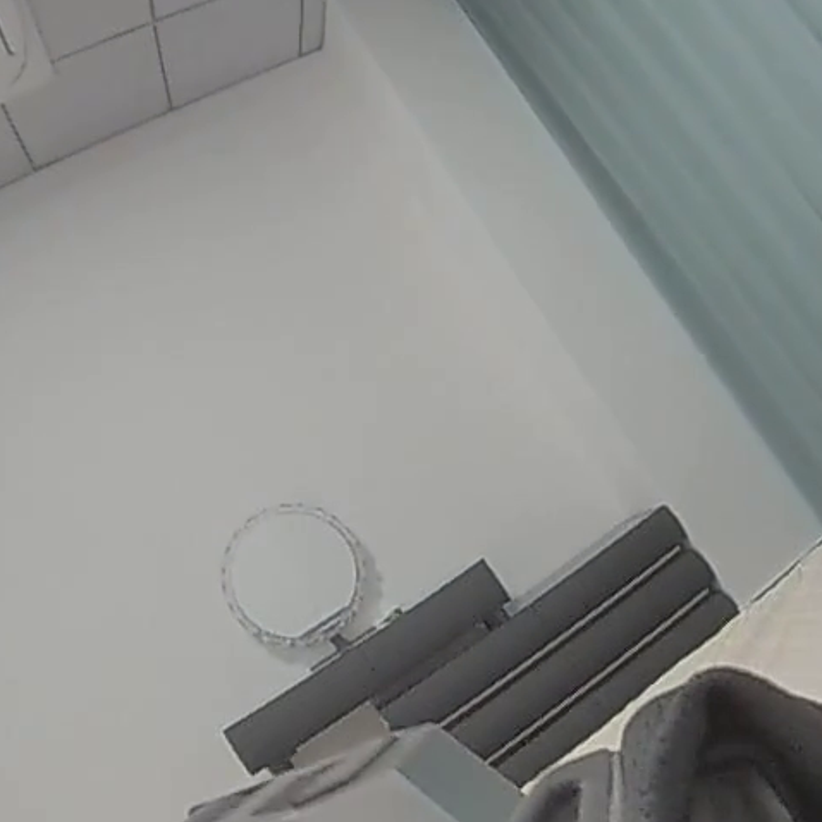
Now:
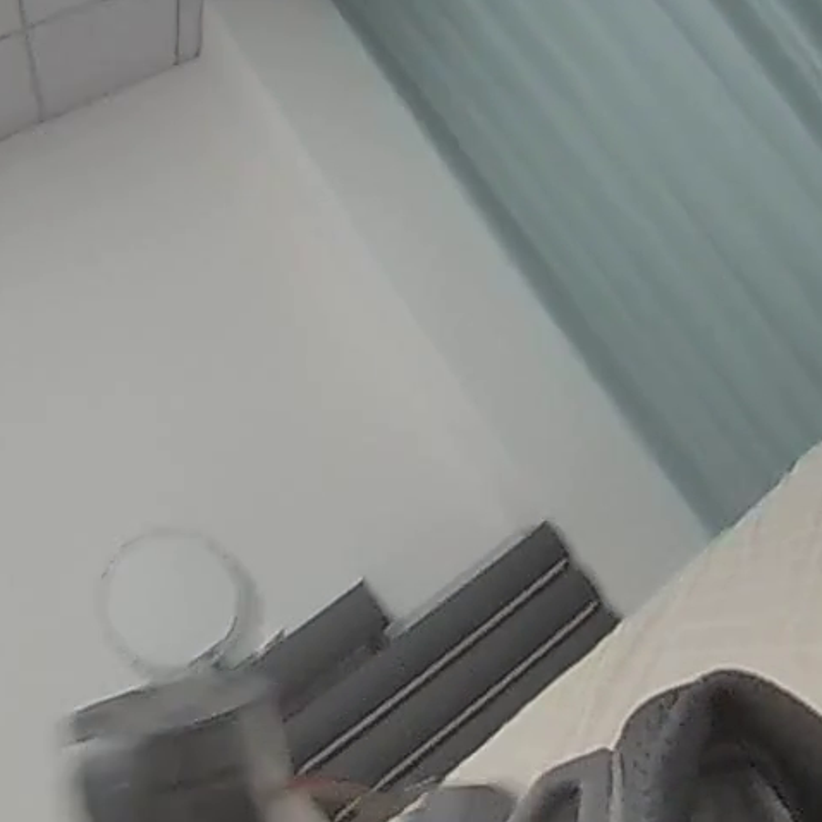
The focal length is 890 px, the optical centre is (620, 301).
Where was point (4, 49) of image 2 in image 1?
[134, 41]
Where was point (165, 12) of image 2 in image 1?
[290, 6]
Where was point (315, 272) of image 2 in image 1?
[436, 260]
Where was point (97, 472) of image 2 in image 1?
[222, 450]
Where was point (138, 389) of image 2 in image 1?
[263, 371]
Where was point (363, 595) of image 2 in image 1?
[482, 574]
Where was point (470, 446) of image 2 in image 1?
[587, 432]
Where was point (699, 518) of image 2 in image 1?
[818, 507]
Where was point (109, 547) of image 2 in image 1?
[232, 524]
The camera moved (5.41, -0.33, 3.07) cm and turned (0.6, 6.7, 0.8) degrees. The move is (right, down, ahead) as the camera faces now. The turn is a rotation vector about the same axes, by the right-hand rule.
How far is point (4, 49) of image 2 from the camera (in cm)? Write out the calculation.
Match in image 1: (134, 41)
Lens distortion: too large to triangulate
Estimated depth ≈ 266.1 cm
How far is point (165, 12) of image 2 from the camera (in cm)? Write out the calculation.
Match in image 1: (290, 6)
Lens distortion: too large to triangulate
Estimated depth ≈ 312.8 cm
